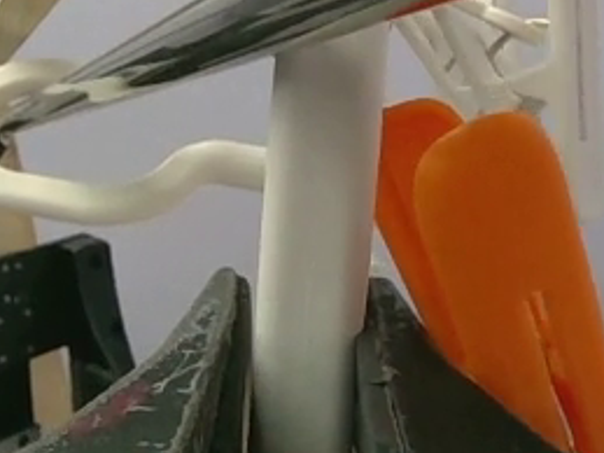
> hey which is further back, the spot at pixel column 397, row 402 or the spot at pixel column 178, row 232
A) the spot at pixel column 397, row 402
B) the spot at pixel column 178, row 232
B
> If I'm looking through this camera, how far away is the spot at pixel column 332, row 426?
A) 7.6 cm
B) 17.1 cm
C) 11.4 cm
C
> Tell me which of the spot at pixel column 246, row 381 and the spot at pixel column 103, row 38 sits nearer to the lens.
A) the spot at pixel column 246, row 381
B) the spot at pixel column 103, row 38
A
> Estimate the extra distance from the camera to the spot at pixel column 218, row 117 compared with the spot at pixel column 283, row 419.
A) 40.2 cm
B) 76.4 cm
B
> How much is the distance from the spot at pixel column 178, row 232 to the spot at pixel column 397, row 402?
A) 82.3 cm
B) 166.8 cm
A
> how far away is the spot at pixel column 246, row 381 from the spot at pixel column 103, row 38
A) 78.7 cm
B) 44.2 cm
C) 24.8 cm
A
